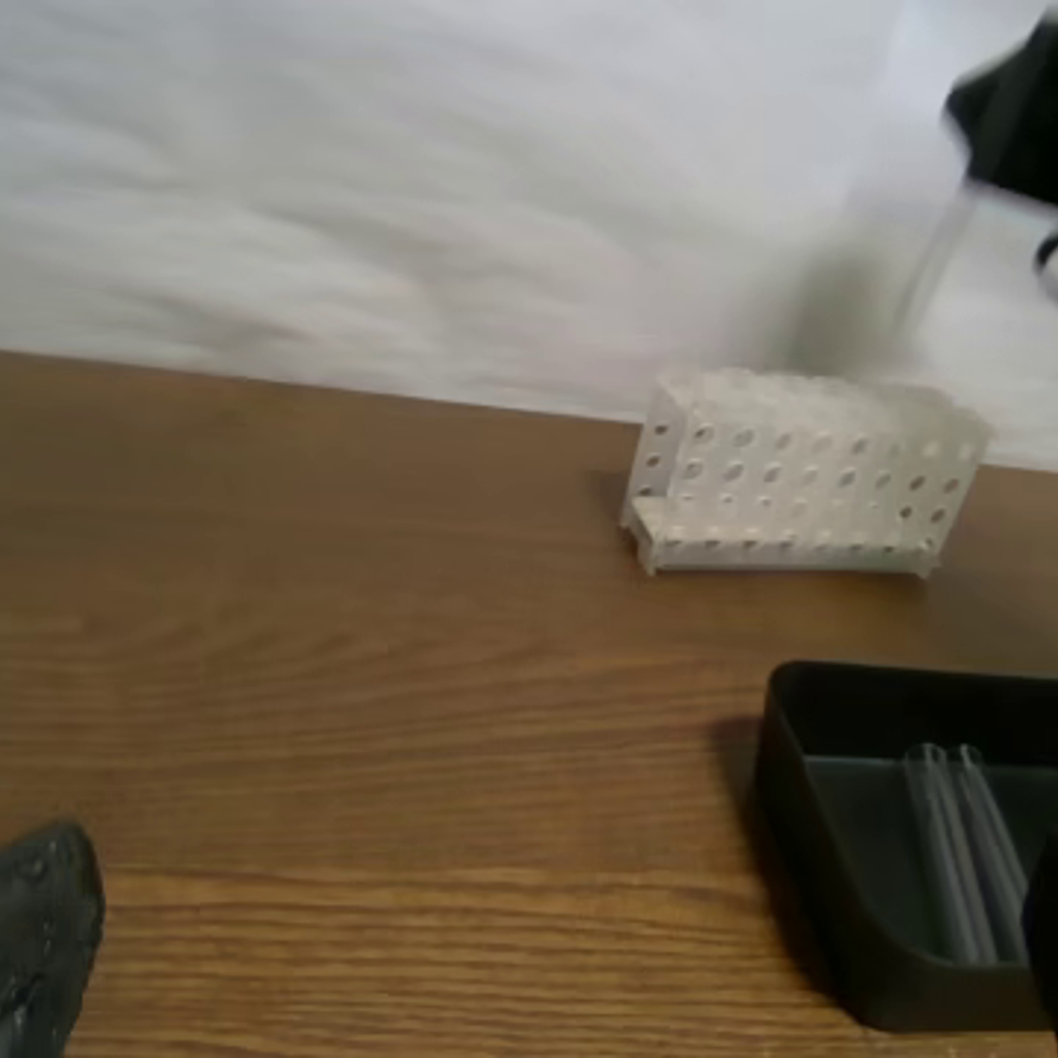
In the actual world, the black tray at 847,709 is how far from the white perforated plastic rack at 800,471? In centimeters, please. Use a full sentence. The straight-line distance between the black tray at 847,709 and the white perforated plastic rack at 800,471 is 15.2 cm.
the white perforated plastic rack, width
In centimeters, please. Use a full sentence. The white perforated plastic rack is roughly 10.2 cm across.
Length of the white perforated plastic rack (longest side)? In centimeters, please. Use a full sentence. A ruler laid along the white perforated plastic rack would read about 18.1 cm.
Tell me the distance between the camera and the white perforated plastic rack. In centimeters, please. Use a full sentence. Measured from the camera, the white perforated plastic rack is 49.2 cm away.
